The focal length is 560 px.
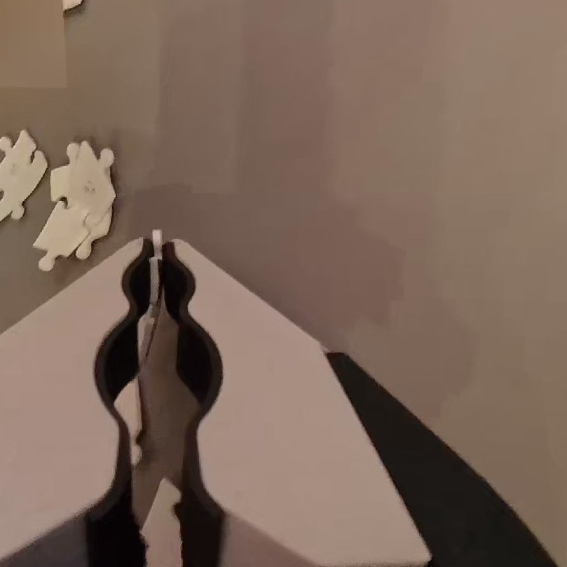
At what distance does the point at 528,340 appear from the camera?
5.01 inches

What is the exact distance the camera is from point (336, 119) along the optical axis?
0.502 feet

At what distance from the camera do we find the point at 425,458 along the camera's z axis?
0.082 metres

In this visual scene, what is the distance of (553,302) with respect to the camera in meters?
0.127

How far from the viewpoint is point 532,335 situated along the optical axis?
12.7cm

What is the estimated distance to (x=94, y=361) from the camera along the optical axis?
8.7cm

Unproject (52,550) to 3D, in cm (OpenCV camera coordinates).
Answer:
(-2.7, 3.2, 6.1)

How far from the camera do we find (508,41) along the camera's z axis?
0.139 m

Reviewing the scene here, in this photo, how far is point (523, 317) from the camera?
12.9 cm

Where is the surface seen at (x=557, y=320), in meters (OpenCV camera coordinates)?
(0.051, 0.008, 0.126)

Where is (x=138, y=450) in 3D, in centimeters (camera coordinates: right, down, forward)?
(-4.4, 4.9, 15.9)

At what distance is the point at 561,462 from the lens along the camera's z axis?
121 millimetres
